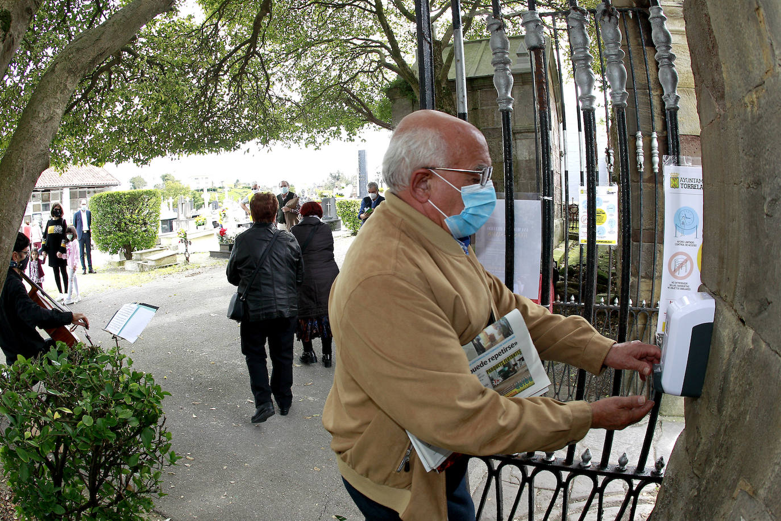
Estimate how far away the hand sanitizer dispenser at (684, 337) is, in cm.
172.1
